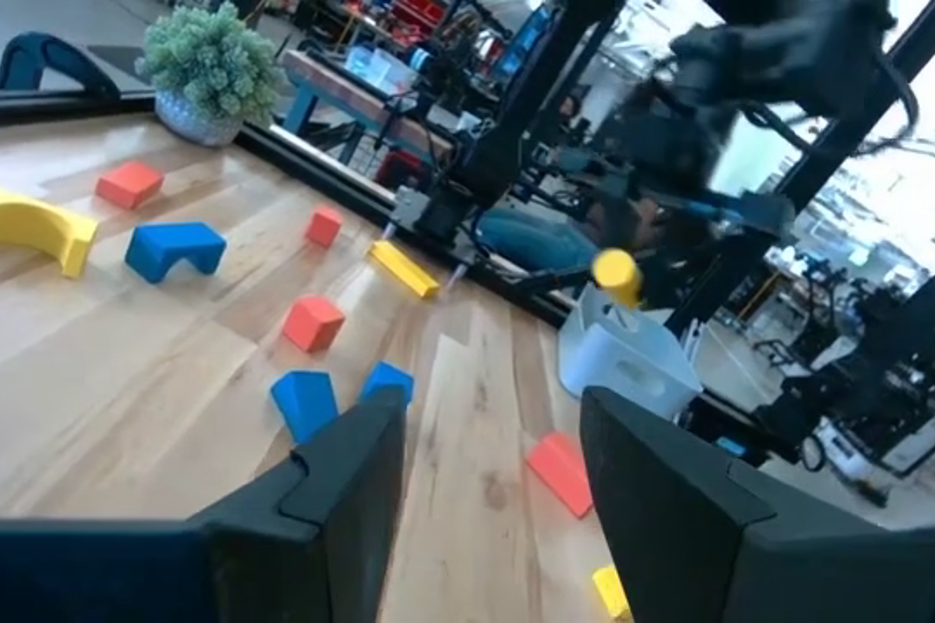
- What is the separation between the fingertips and the blue block at x=165, y=243 (millimeters)?
- 352 mm
- State the lateral offset of the yellow arch at x=11, y=218 with respect to the gripper tips. Use millimeters.
- left: 281 mm
- how far sideways is the red-orange cube at x=315, y=319 from the tool tip
Use millimeters.
- left: 112 mm
